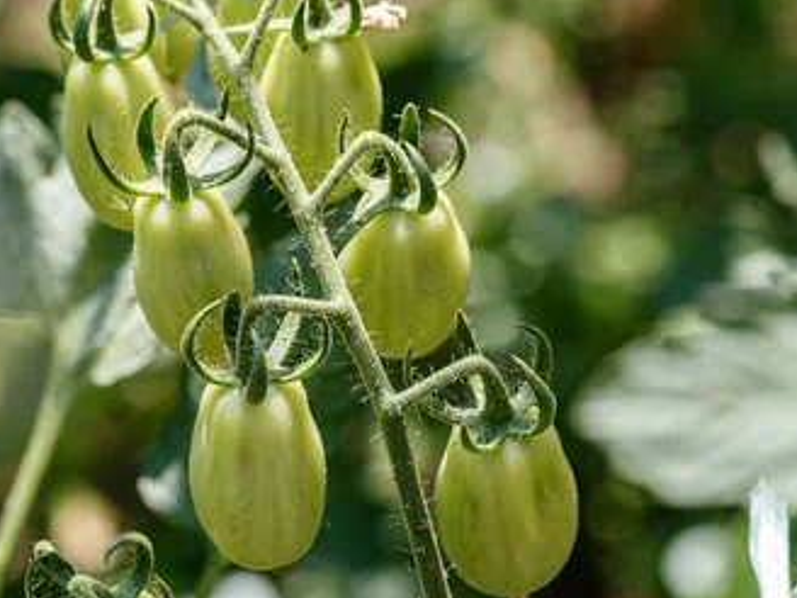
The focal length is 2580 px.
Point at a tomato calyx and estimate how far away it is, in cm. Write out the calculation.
Location: (178, 154)
Edge pixels: (98, 166), (256, 142)
Size in pixels = √((256 − 98)² + (166 − 142)²) = 160 px
Real size ≈ 2.8 cm
Depth = focal length × real size / size in pixels = 2580 × 2.8 / 160 = 45.1 cm
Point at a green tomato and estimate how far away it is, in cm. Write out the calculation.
Location: (258, 475)
Edge pixels: (241, 390), (268, 570)
Size in pixels = √((268 − 241)² + (570 − 390)²) = 182 px
Real size ≈ 3.2 cm
Depth = focal length × real size / size in pixels = 2580 × 3.2 / 182 = 45.4 cm
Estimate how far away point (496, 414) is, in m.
0.451
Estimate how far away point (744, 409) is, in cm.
39.6
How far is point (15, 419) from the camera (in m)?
0.785
